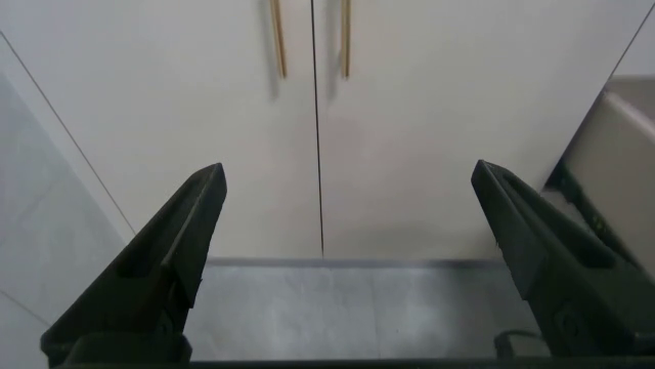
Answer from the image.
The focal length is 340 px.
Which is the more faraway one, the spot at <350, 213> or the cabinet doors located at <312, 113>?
spot at <350, 213>
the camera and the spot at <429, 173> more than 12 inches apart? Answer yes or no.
yes
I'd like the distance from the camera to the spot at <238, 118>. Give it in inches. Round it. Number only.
20
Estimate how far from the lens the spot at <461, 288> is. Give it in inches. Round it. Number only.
34
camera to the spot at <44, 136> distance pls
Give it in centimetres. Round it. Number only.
51
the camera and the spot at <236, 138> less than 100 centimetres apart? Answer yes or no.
yes
